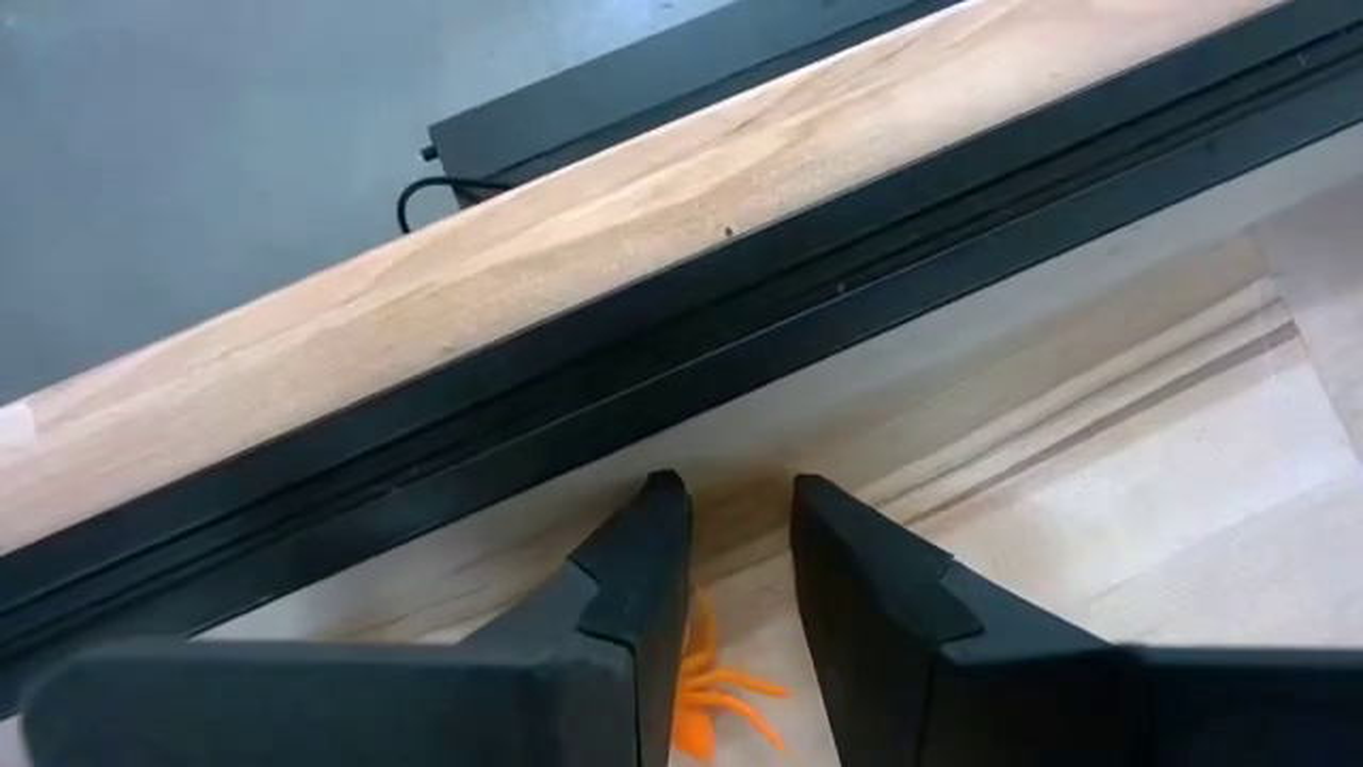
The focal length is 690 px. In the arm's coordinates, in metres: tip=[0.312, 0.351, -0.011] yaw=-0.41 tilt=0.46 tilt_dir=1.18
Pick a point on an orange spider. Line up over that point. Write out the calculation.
Orange spider: at (703, 678)
Where the gripper would land: (750, 509)
Error right in the image ≈ -0.007 m
Error up in the image ≈ -0.025 m
Image right, in the arm's axes = (cos(yaw), sin(yaw)) = (cos(-0.41), sin(-0.41)) = (0.917, -0.399)
Image up, in the arm's axes = (-sin(yaw), cos(yaw)) = (0.399, 0.917)
Move = error right × image right + error up × image up = -0.007 × (0.917, -0.399) + (-0.025) × (0.399, 0.917) = (-0.016, -0.020) m
Goal = tip + move = (0.312, 0.351) + (-0.016, -0.020) = (0.296, 0.331) m
Distance to move = √((-0.016)² + (-0.020)²) = 0.026 m
Lined up before moving (within 0.02 m)? 0.026 ≥ 0.02, so no
